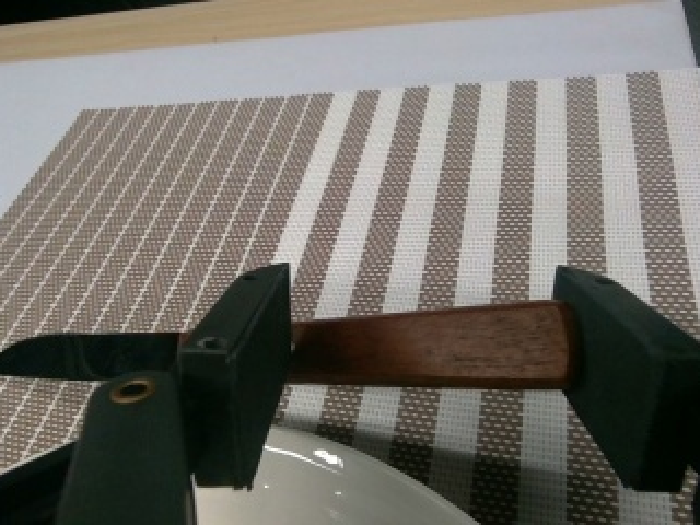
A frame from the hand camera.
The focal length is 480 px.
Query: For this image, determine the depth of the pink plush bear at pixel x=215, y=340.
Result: I'd need a view that shows the pink plush bear, and this one doesn't.
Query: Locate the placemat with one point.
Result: x=523, y=173
